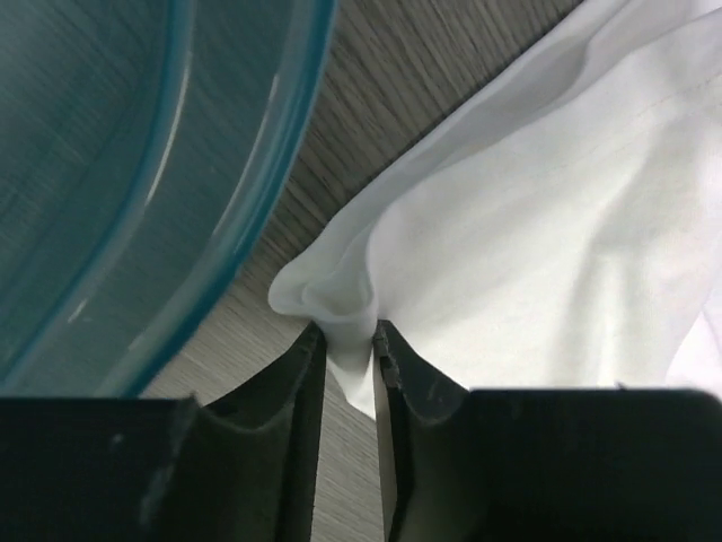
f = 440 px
- How far apart, point to point, are the white t-shirt at (530, 226) and pixel (287, 346)? Roughly is fine.
- Between the white t-shirt at (530, 226) and pixel (287, 346), the distance is 9 cm.
- How far apart, point to point, are pixel (225, 244) and pixel (119, 176)? Roughly is fine.
- Between pixel (225, 244) and pixel (119, 176), the distance is 3 cm.
- How far apart, point to point, are pixel (2, 215) and pixel (474, 104)? Roughly is fine.
- Between pixel (2, 215) and pixel (474, 104), the distance is 13 cm.
- How far apart, point to point, are pixel (104, 185) and pixel (350, 420)? Roughly is fine.
- Between pixel (104, 185) and pixel (350, 420), the distance is 12 cm.
- Say whether pixel (225, 244) is located less than 30 cm from the camera that shot this.
- Yes
